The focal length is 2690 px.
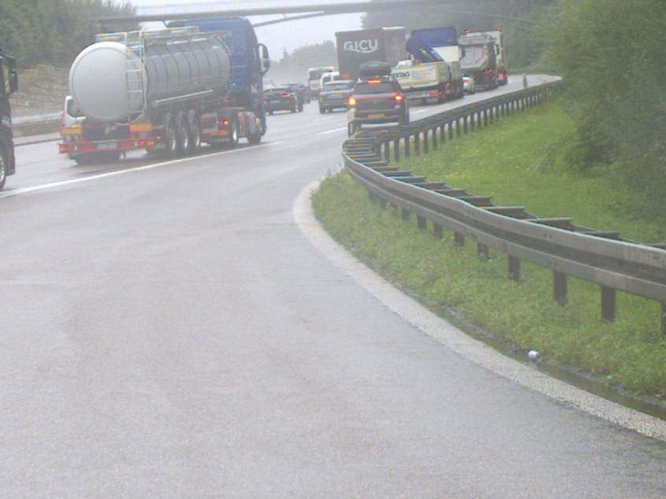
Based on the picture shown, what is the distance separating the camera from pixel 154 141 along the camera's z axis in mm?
65836

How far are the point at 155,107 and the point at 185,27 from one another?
4.77m

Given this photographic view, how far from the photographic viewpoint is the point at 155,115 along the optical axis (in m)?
65.8

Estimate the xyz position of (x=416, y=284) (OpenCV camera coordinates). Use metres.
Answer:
(0.74, 0.31, 24.02)

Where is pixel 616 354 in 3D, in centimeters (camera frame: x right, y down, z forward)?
(169, 62, 1616)

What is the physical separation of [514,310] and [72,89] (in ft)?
155

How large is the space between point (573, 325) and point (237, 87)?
183 feet

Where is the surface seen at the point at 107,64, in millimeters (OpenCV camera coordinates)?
(-5558, -4524, 66116)

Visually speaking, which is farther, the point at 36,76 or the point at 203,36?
the point at 203,36

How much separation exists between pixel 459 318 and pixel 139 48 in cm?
4604

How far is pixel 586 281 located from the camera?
20.6 meters

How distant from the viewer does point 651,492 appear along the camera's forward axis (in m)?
11.1

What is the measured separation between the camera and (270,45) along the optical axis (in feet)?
253

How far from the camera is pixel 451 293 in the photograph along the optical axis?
22.7m

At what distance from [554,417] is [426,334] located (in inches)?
201

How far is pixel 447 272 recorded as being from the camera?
77.5 feet

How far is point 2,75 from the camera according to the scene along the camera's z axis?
50900mm

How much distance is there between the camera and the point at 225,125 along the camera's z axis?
73.8 m

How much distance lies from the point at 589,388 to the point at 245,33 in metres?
62.4
